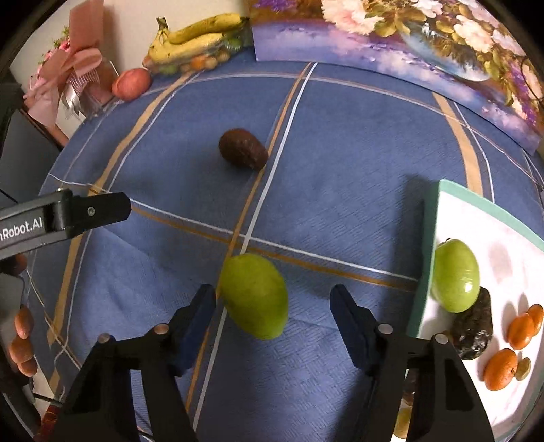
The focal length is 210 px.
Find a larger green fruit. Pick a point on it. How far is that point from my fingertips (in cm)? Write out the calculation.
Where the fingertips would meet: pixel (272, 290), depth ≈ 12.9 cm
Larger green fruit: pixel (252, 287), depth ≈ 10.5 cm
Ahead = object depth − fingertip depth = 10.5 − 12.9 = -2.4 cm
Right of the fingertips ≈ -1.1 cm
Down from the fingertips ≈ -0.8 cm
Distance = √(ahead² + right² + down²) = √((-2.4)² + (-1.1)² + (-0.8)²) = 2.8 cm
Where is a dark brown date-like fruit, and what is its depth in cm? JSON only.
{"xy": [240, 148], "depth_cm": 15.1}
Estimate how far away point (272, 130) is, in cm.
18.2
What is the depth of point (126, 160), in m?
0.21
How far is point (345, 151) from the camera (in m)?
0.16
